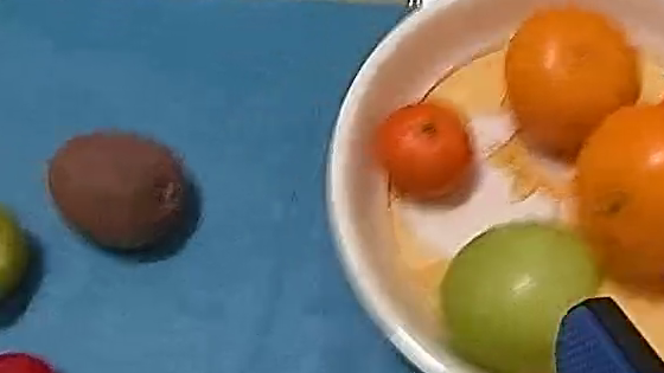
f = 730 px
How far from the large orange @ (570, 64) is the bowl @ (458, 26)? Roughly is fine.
0.06m
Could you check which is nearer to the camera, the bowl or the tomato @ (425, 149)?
the tomato
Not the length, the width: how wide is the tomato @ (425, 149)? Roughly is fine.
0.04m
